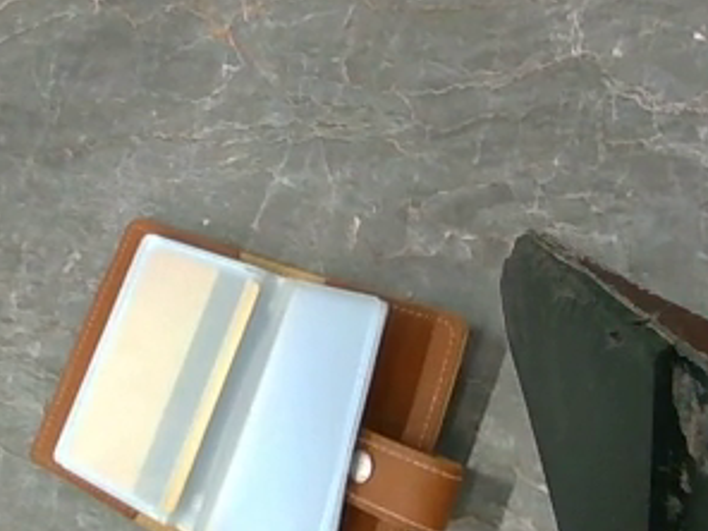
**If someone blew on the tan-gold credit card near column 173, row 331 from the side facing away from the middle of the photo, which way would it drift in the image, left or right?
(a) right
(b) left**
a

**Compared with panning right, does panning the camera left carry more or less chance of the tan-gold credit card near column 173, row 331 blocking the middle of the view?
(a) more
(b) less**
a

